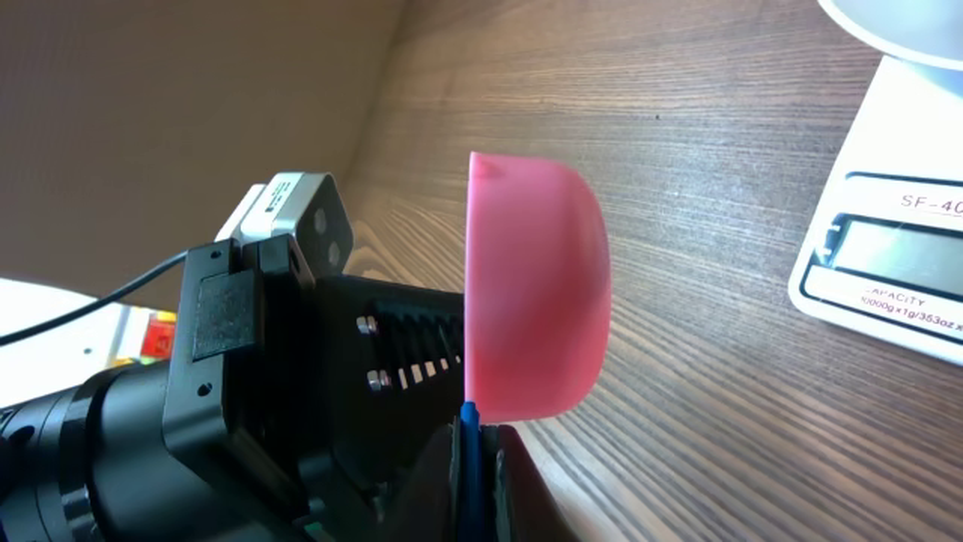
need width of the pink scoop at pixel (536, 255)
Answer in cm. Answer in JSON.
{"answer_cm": 3.6}
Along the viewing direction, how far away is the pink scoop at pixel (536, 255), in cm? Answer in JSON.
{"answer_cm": 11.2}
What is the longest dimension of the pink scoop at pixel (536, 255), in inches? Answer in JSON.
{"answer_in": 2.6}
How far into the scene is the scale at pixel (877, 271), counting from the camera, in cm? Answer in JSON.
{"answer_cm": 19.0}
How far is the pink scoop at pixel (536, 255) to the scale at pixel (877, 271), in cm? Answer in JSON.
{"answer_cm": 16.4}
